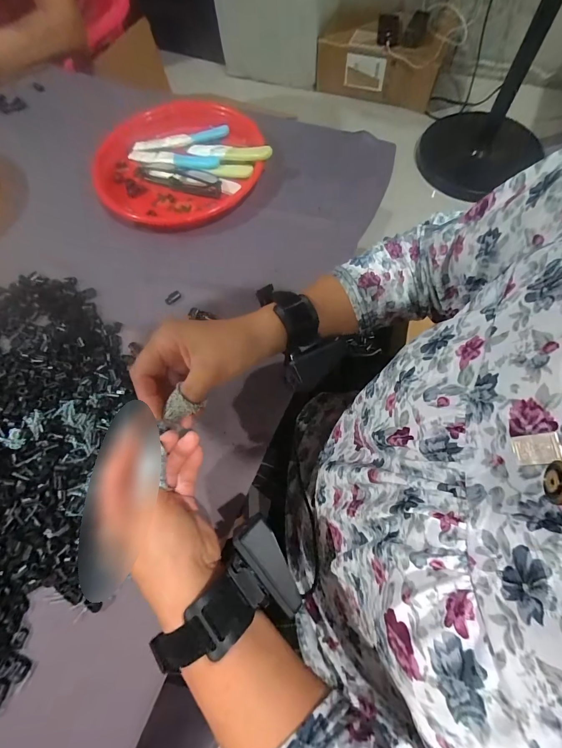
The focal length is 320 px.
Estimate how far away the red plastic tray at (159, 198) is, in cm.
49.8
